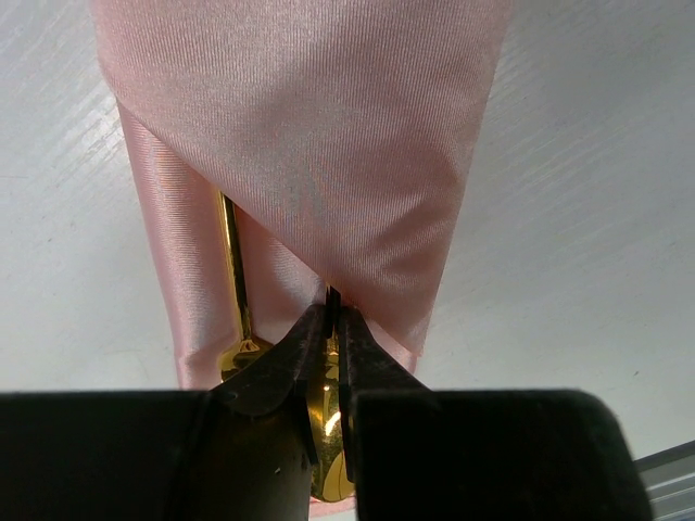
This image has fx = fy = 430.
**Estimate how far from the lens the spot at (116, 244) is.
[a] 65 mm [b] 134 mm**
[b]

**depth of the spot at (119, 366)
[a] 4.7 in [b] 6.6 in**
[b]

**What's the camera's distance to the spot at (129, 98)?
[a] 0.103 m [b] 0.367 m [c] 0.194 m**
[a]

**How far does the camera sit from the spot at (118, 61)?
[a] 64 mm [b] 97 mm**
[b]

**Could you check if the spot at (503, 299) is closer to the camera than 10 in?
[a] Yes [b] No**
[a]

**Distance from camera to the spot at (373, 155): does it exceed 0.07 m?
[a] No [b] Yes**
[b]

